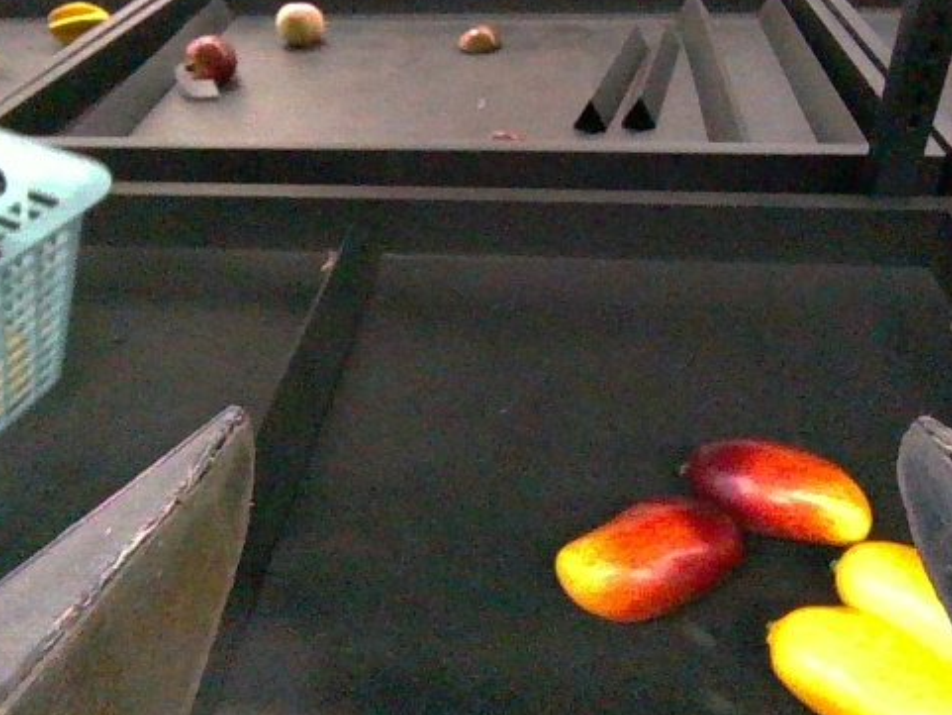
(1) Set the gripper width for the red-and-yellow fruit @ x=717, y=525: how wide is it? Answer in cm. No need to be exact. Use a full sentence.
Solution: To fit around the red-and-yellow fruit @ x=717, y=525, the fingers should spread 7 cm.
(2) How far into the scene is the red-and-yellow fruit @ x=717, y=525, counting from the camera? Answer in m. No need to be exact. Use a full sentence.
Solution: The range from the camera to the red-and-yellow fruit @ x=717, y=525 is 0.51 m.
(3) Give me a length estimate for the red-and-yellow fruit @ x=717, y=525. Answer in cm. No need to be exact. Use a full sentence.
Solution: Tip to tip, the red-and-yellow fruit @ x=717, y=525 measures about 11 cm.
